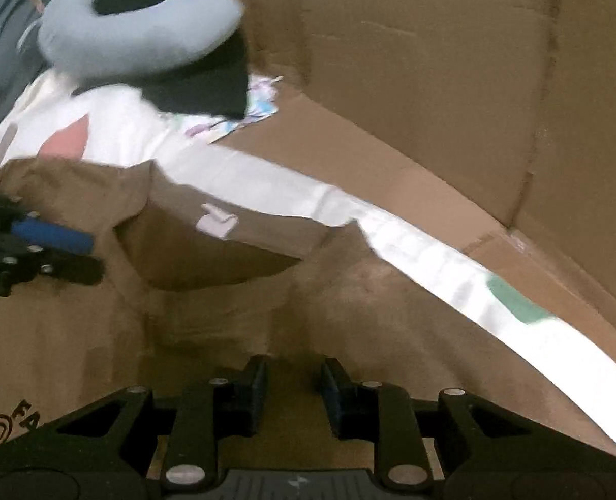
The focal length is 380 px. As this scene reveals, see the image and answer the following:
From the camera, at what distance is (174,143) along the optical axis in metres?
0.32

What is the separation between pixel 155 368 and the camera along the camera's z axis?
0.16 meters

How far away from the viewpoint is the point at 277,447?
0.12 meters

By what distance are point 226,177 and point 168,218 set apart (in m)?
0.06

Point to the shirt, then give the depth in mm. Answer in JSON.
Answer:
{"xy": [212, 338], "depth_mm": 167}

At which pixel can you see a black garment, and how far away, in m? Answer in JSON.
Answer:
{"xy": [202, 89], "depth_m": 0.365}

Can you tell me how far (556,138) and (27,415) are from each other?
1.067 feet

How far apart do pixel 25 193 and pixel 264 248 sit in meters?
0.24

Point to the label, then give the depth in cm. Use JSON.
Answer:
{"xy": [215, 222], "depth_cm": 22.7}

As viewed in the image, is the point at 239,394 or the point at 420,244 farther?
the point at 420,244

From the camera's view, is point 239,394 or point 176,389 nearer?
point 239,394

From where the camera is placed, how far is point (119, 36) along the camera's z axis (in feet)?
1.02

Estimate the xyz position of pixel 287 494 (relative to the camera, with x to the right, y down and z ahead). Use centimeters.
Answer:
(-0.3, 3.8, 5.0)

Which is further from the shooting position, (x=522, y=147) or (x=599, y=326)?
(x=522, y=147)

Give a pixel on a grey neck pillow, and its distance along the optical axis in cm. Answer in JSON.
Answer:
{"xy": [141, 33], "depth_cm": 31.6}

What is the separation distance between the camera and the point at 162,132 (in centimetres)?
32.1

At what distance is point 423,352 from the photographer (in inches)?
5.95

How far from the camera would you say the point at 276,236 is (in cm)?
21.0

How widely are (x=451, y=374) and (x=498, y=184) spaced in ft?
0.48

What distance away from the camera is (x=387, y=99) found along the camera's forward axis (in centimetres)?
30.2

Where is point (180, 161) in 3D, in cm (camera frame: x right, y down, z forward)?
(-10.4, -7.4, 29.3)
